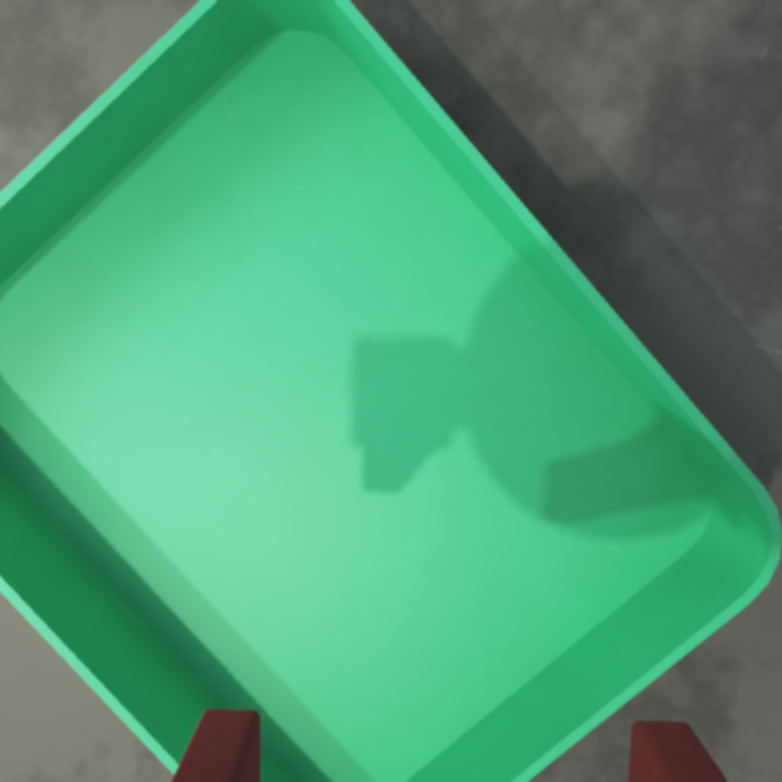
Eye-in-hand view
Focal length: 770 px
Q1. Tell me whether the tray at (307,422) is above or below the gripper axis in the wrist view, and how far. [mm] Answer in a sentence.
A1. I'd say 45 mm up.

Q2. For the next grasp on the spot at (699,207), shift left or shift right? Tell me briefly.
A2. Right, no doubt.

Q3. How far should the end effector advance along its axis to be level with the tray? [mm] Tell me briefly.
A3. 109 mm more.

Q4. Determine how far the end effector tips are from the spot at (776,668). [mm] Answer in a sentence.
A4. I'd put it at 165 mm.

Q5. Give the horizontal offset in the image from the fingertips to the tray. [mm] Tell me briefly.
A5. Best guess: 38 mm to the left.

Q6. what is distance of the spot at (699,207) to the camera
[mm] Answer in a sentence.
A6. It's about 241 mm away.

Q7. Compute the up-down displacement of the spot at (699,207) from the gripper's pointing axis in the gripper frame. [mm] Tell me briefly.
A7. A correction of 113 mm up.

